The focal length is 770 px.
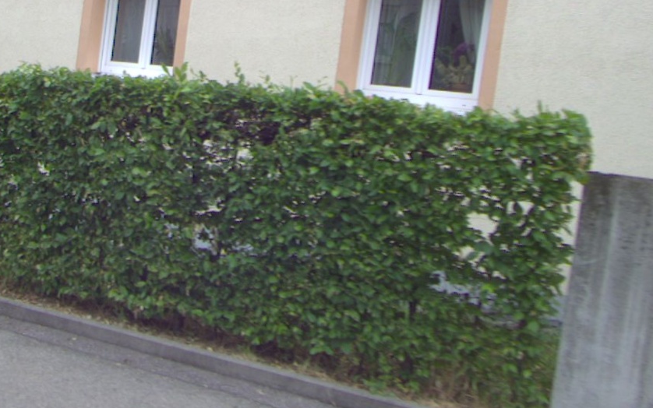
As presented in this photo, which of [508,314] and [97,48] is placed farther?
[97,48]

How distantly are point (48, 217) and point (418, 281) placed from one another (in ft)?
8.40

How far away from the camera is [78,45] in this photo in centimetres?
814

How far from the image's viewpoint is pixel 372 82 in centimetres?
737

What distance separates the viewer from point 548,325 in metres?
4.08

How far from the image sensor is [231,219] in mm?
4502

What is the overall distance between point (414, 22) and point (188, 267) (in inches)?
150

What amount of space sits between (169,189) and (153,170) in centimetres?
17

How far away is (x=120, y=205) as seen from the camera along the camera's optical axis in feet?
15.6

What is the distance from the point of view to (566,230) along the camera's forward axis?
4.04m

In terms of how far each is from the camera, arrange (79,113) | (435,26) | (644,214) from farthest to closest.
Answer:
(435,26)
(79,113)
(644,214)

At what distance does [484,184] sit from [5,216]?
128 inches

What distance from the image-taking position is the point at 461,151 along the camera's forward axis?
4256 millimetres

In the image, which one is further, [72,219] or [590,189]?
[72,219]

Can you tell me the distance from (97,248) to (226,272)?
0.96 metres

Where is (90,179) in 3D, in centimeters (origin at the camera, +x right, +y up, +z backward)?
(-155, 15, -493)

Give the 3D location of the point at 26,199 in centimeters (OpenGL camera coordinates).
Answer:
(-206, 2, -507)

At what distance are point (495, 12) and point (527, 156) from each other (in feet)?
10.1

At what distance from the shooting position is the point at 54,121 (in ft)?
16.1

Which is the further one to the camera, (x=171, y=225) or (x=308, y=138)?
(x=171, y=225)

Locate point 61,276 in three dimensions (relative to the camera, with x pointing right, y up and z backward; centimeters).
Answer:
(-182, -49, -512)

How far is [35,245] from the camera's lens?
16.9 feet

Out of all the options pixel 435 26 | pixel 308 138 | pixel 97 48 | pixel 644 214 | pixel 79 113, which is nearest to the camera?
pixel 644 214
